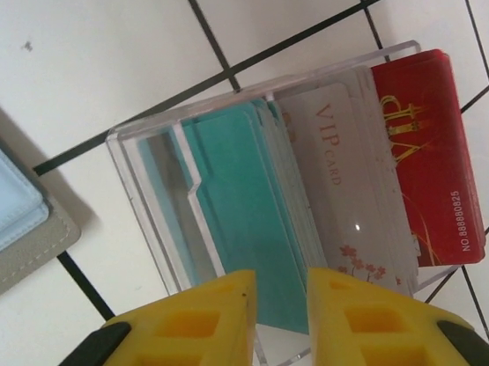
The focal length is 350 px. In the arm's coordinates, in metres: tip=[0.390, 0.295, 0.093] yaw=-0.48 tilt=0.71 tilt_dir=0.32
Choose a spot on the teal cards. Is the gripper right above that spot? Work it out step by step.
Teal cards: pixel (243, 208)
Going straight down, the gripper lands at: (234, 260)
Error right in the image ≈ 0.001 m
Error up in the image ≈ 0.018 m
Image right, in the arm's axes = (cos(yaw), sin(yaw)) = (cos(-0.48), sin(-0.48)) = (0.887, -0.462)
Image up, in the arm's axes = (-sin(yaw), cos(yaw)) = (0.462, 0.887)
Move = error right × image right + error up × image up = 0.001 × (0.887, -0.462) + 0.018 × (0.462, 0.887) = (0.009, 0.016) m
New position = tip + move = (0.390, 0.295) + (0.009, 0.016) = (0.399, 0.311) m
Distance to move = √(0.009² + 0.016²) = 0.018 m
Lined up (within 0.02 m)? 0.018 < 0.02, so yes
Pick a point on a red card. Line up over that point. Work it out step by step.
Red card: pixel (424, 146)
Going straight down, the gripper lands at: (234, 260)
Error right in the image ≈ 0.069 m
Error up in the image ≈ 0.038 m
Image right, in the arm's axes = (cos(yaw), sin(yaw)) = (cos(-0.48), sin(-0.48)) = (0.887, -0.462)
Image up, in the arm's axes = (-sin(yaw), cos(yaw)) = (0.462, 0.887)
Move = error right × image right + error up × image up = 0.069 × (0.887, -0.462) + 0.038 × (0.462, 0.887) = (0.079, 0.002) m
New position = tip + move = (0.390, 0.295) + (0.079, 0.002) = (0.469, 0.297) m
Distance to move = √(0.079² + 0.002²) = 0.079 m
Already lined up (within 0.02 m)? 0.079 ≥ 0.02, so no
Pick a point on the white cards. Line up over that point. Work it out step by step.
White cards: pixel (345, 181)
Going straight down, the gripper lands at: (234, 260)
Error right in the image ≈ 0.037 m
Error up in the image ≈ 0.026 m
Image right, in the arm's axes = (cos(yaw), sin(yaw)) = (cos(-0.48), sin(-0.48)) = (0.887, -0.462)
Image up, in the arm's axes = (-sin(yaw), cos(yaw)) = (0.462, 0.887)
Move = error right × image right + error up × image up = 0.037 × (0.887, -0.462) + 0.026 × (0.462, 0.887) = (0.045, 0.006) m
New position = tip + move = (0.390, 0.295) + (0.045, 0.006) = (0.435, 0.301) m
Distance to move = √(0.045² + 0.006²) = 0.045 m
Already lined up (within 0.02 m)? 0.045 ≥ 0.02, so no
